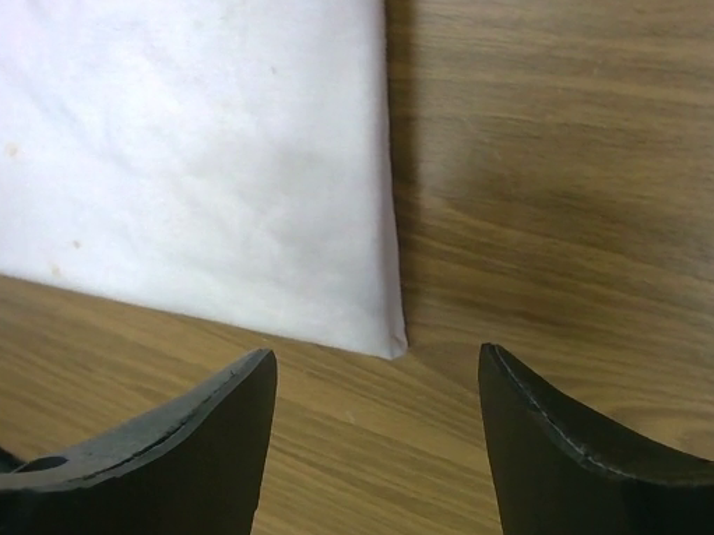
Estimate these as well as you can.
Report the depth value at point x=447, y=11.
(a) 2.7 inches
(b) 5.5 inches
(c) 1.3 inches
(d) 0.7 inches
b
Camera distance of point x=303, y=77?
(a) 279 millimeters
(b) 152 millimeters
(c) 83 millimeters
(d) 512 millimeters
b
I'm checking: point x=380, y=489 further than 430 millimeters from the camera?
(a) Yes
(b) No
b
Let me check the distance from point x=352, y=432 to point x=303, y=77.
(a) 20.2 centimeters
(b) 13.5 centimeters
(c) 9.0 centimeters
b
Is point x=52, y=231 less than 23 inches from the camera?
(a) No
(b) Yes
b
